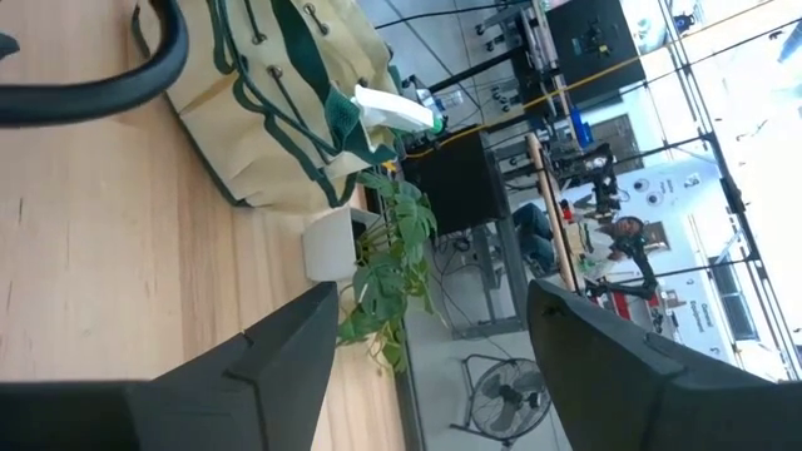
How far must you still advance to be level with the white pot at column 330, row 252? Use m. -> Looks like 0.255 m.
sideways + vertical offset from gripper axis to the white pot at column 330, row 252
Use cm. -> Go 7.4 cm left and 10.1 cm down.
